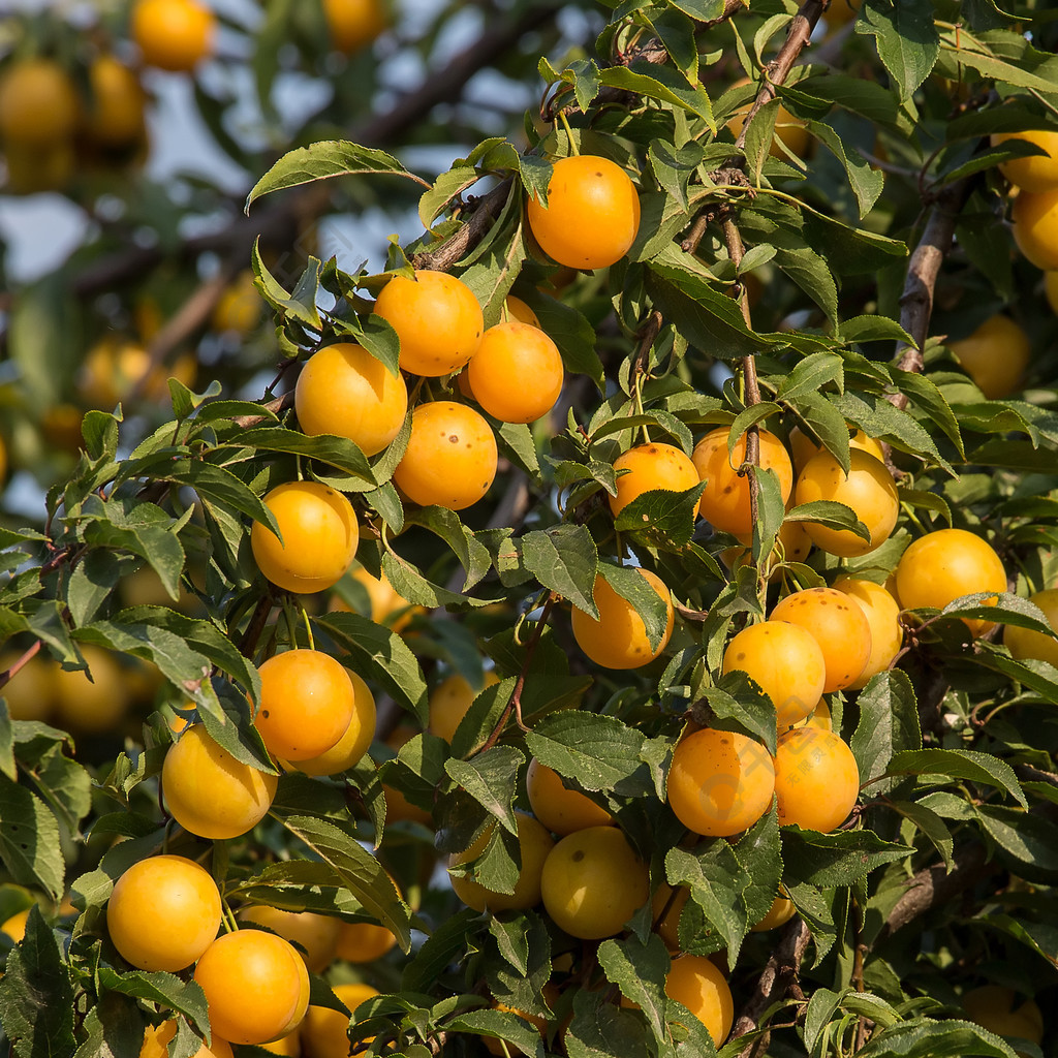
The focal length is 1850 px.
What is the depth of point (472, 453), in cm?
48.2
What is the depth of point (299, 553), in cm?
46.0
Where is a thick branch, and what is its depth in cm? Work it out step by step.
Pixel: (927, 274)
Edges: (893, 403), (957, 181)
Size in pixels = √((957 − 893)² + (403 − 181)²) = 231 px
Physical size ≈ 7.5 cm
Distance = focal length × physical size / size in pixels = 1850 × 7.5 / 231 = 60.1 cm
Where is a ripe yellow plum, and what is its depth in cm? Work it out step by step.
Pixel: (593, 882)
Edges: (576, 936), (613, 827)
Size in pixels = √((613 − 576)² + (936 − 827)²) = 115 px
Physical size ≈ 3.0 cm
Distance = focal length × physical size / size in pixels = 1850 × 3.0 / 115 = 48.3 cm
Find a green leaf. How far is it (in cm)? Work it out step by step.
Pixel: (324, 167)
Edges: (251, 188), (395, 159)
Size in pixels = √((395 − 251)² + (188 − 159)²) = 147 px
Physical size ≈ 3.9 cm
Distance = focal length × physical size / size in pixels = 1850 × 3.9 / 147 = 49.1 cm
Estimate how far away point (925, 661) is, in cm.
54.3
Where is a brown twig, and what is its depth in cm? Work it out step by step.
Pixel: (747, 372)
Edges: (730, 218), (755, 523)
Size in pixels = √((755 − 730)² + (523 − 218)²) = 306 px
Physical size ≈ 8.3 cm
Distance = focal length × physical size / size in pixels = 1850 × 8.3 / 306 = 50.2 cm
